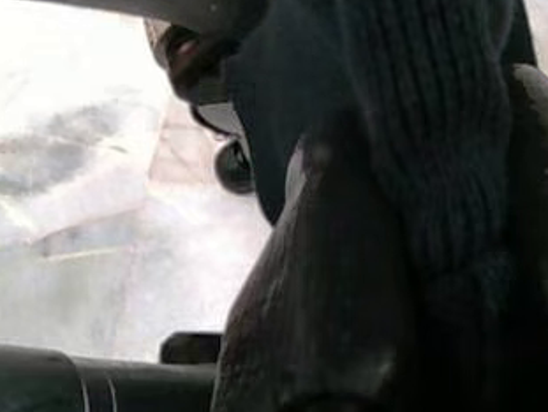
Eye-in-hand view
ok so point x=381, y=164 and point x=215, y=238, which one is further away from the camera in this shot
Reply in plain English. Answer: Of point x=381, y=164 and point x=215, y=238, the camera is farther from point x=215, y=238.
Now find how far point x=210, y=143 is from point x=127, y=192. Reply in plain English. Answer: The distance from point x=127, y=192 to point x=210, y=143 is 12 centimeters.
Guess how far point x=127, y=192 is from the lens. Reply in plain English. Answer: The range from the camera to point x=127, y=192 is 87 centimeters.
How far does the camera sit from point x=210, y=143? Reply in plain English. Answer: The camera sees point x=210, y=143 at a depth of 85 centimeters.
please estimate depth for point x=187, y=307
Reply in plain English. Answer: Seen from the camera, point x=187, y=307 lies at a depth of 83 centimeters.
what depth is point x=166, y=129 at
Reply in plain English. Answer: Point x=166, y=129 lies at roughly 87 centimeters from the camera.
Let me know the depth of point x=18, y=88. Reply in plain English. Answer: Point x=18, y=88 has a depth from the camera of 95 centimeters.
